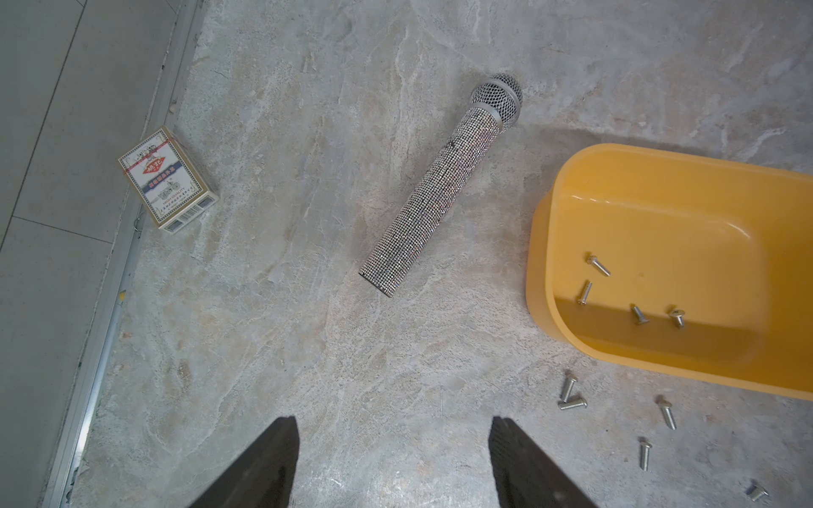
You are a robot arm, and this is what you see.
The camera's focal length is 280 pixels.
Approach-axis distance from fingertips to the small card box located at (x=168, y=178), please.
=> 22.5cm.
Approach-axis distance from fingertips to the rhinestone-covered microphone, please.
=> 19.1cm.
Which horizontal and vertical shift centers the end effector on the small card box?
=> Left: 22.4cm, then up: 3.3cm.
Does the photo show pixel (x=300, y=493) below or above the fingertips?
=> Below.
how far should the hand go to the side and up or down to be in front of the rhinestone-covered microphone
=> Right: 3.6cm, then up: 3.0cm.
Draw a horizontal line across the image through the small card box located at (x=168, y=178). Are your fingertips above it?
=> No.
